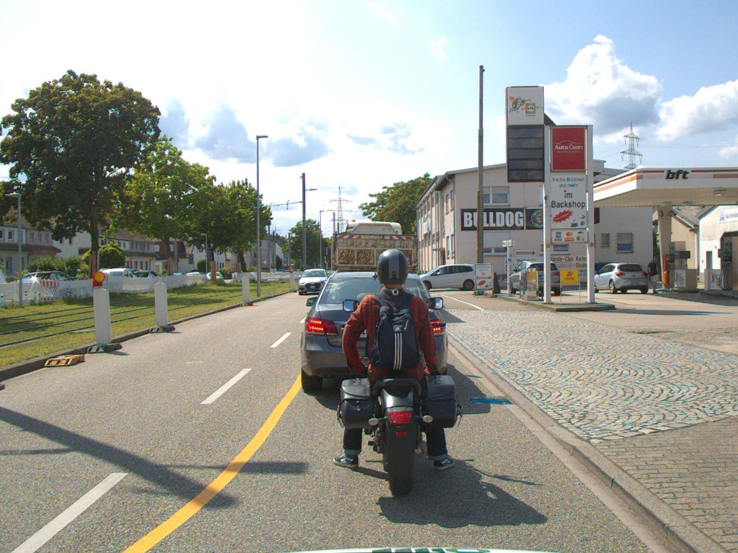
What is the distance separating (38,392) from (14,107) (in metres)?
35.8

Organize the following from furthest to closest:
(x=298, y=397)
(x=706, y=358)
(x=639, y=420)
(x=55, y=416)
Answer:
1. (x=706, y=358)
2. (x=298, y=397)
3. (x=55, y=416)
4. (x=639, y=420)

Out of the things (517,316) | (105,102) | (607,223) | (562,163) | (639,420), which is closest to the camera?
(639,420)

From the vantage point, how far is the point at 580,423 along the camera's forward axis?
23.7ft

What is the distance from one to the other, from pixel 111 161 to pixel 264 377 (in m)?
33.0

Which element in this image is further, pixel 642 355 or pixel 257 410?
pixel 642 355

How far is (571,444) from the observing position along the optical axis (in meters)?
6.62

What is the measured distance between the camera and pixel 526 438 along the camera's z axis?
22.3ft

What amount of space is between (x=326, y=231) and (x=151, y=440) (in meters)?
15.7

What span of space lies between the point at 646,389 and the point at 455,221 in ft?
137

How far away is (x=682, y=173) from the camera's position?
2884 centimetres

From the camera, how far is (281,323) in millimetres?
20511

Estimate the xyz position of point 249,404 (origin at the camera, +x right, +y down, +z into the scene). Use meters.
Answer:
(-1.37, 1.40, 8.58)

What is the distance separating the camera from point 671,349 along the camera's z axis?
1252 centimetres

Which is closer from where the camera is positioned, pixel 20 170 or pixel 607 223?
pixel 20 170

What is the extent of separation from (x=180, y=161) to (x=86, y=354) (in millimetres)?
46671

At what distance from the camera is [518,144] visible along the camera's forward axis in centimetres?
2604

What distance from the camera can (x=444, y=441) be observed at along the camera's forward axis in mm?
5726

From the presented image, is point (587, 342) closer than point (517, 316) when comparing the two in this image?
Yes

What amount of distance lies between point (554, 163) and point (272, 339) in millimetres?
14107

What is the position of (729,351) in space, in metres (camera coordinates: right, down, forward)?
(5.93, 1.18, 12.09)

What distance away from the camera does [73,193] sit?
38.5 m

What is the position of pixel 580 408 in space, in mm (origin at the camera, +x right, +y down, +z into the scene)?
(2301, 1368, 8039)
